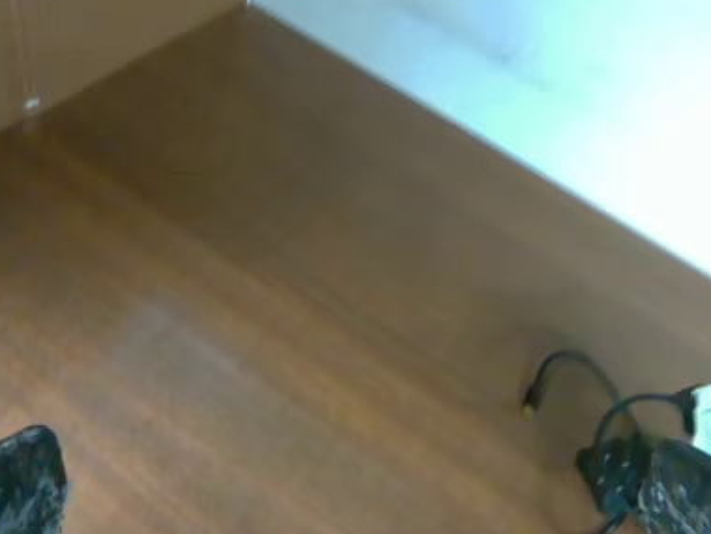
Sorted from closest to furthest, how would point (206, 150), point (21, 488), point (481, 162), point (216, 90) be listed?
point (21, 488) → point (206, 150) → point (216, 90) → point (481, 162)

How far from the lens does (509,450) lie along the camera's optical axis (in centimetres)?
59.1

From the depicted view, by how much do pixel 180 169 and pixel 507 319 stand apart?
0.41 meters

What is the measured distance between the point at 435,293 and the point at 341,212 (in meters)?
0.15

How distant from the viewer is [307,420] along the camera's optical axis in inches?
21.86

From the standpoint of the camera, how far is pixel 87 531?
45.8cm

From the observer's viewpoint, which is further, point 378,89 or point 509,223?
point 378,89

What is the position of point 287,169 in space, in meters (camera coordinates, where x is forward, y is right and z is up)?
(0.739, -0.083, 0.118)

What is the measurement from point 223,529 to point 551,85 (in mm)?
645

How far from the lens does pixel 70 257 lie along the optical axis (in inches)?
23.13

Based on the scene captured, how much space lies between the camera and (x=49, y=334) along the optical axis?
1.768 feet

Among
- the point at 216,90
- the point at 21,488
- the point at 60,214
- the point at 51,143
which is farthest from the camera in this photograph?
the point at 216,90

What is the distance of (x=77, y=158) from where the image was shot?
66.2 centimetres

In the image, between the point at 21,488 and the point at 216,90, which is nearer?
the point at 21,488

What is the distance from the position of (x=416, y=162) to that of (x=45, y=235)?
45.3 centimetres

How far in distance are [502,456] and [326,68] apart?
1.928 ft

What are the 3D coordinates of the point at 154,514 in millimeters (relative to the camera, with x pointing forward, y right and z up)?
(476, -155, -191)

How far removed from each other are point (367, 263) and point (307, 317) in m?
0.10

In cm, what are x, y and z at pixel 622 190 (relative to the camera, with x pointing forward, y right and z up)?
(82.7, 36.9, 10.6)

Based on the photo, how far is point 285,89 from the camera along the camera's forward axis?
0.83 m

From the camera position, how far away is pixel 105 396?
0.52 meters

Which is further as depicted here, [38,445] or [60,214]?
[60,214]

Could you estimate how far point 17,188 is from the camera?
618mm
